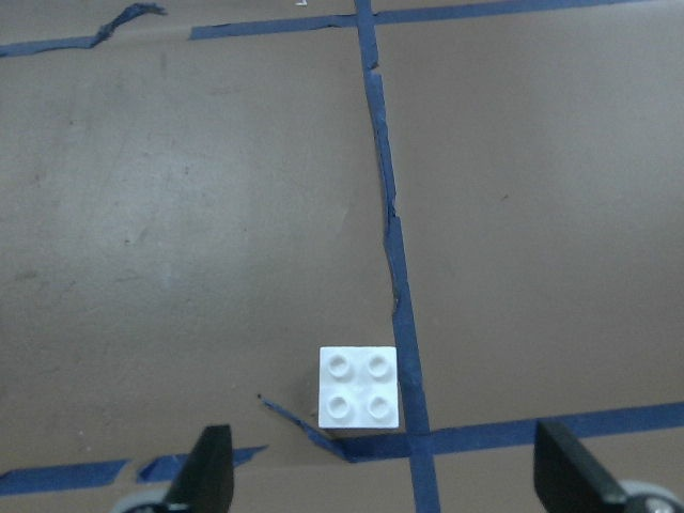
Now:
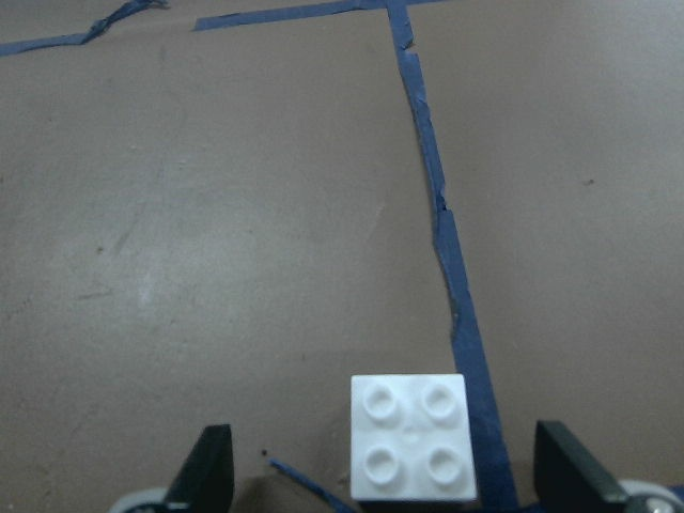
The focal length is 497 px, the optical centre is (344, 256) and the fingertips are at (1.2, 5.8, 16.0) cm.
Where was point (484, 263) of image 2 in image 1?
[420, 260]
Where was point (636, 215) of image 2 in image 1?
[535, 225]
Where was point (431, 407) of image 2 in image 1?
[373, 369]
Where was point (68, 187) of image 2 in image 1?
[95, 186]
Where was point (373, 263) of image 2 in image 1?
[338, 258]
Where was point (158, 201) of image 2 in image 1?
[170, 201]
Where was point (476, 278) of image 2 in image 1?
[413, 272]
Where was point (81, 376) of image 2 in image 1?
[122, 341]
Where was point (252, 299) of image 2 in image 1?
[248, 284]
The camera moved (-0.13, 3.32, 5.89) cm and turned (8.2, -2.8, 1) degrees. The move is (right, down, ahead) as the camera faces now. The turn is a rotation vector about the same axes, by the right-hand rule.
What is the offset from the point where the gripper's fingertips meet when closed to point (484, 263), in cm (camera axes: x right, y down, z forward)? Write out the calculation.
Match in image 1: (420, 260)
Lens distortion: small
Corrected for the turn = (420, 260) rotated by (-8.2, 2.8, -1) degrees = (447, 330)
Shift in y = 330 - 263 = 67 px
Pixels from centre = 330 - 256 = 74 px
Depth = (focal length × move down - pixels from centre × move ahead) / shift = (497 × 3.32 - 74 × 5.89) / 67 = (1650.04 - 435.86) / 67 = 1214.18 / 67 = 18.1 cm
Right of the camera = (x - centre x) × depth / focal length = (484 - 344) × 18.1 / 497 = 5.1 cm
Down from the camera = (y - centre y) × depth / focal length = (263 - 256) × 18.1 / 497 = 0.3 cm
From the fingertips = (right, down, depth) - fingertips = (5.1, 0.3, 18.1) - (1.2, 5.8, 16.0) = (3.9, -5.5, 2.1) cm
Would closing now pinch that exact spot? no
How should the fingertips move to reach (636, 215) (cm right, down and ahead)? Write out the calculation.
Match in image 1: (535, 225)
Lens distortion: small
Corrected for the turn = (535, 225) rotated by (-8.2, 2.8, -1) degrees = (564, 293)
Shift in y = 293 - 215 = 78 px
Pixels from centre = 293 - 256 = 37 px
Depth = (focal length × move down - pixels from centre × move ahead) / shift = (497 × 3.32 - 37 × 5.89) / 78 = (1650.04 - 217.93) / 78 = 1432.11 / 78 = 18.4 cm
Right of the camera = (x - centre x) × depth / focal length = (636 - 344) × 18.4 / 497 = 10.8 cm
Down from the camera = (y - centre y) × depth / focal length = (215 - 256) × 18.4 / 497 = -1.5 cm
From the fingertips = (right, down, depth) - fingertips = (10.8, -1.5, 18.4) - (1.2, 5.8, 16.0) = (9.6, -7.3, 2.4) cm
Would closing now pinch that exact spot? no
